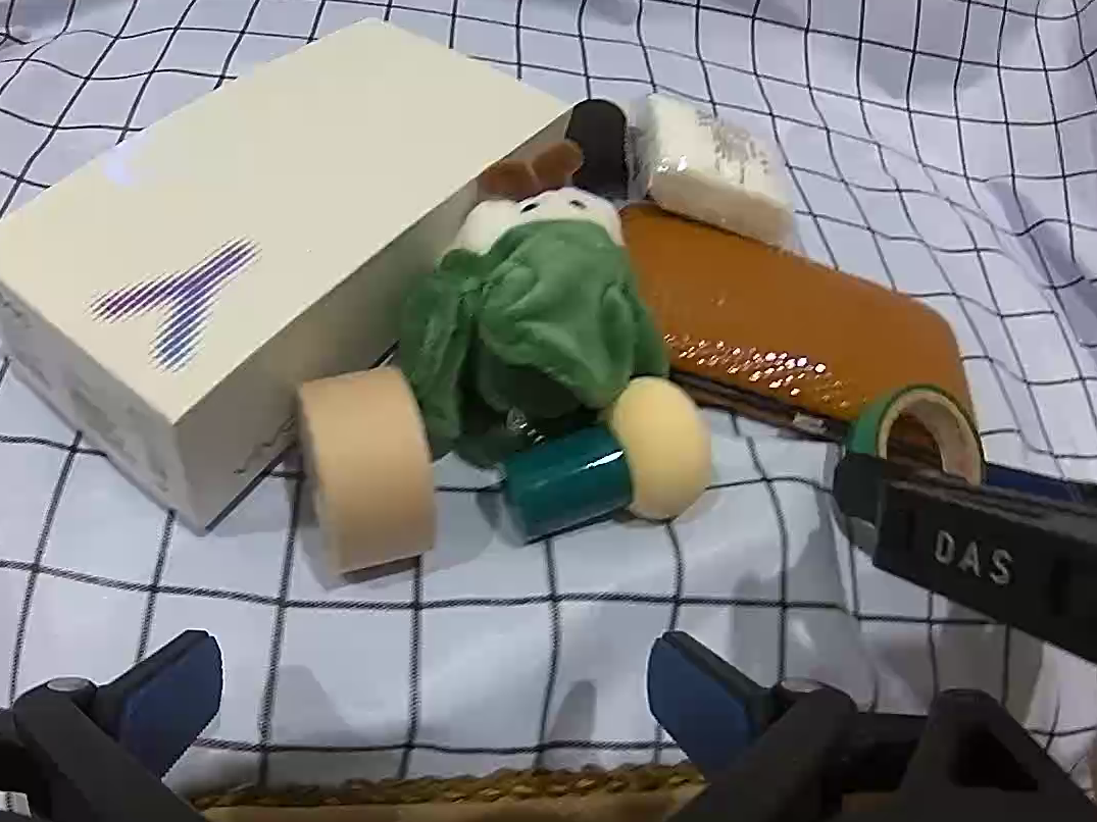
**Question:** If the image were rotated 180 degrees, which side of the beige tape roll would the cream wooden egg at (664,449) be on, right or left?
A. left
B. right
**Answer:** A. left

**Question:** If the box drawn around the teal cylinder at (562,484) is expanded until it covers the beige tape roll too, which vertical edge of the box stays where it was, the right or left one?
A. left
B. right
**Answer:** B. right

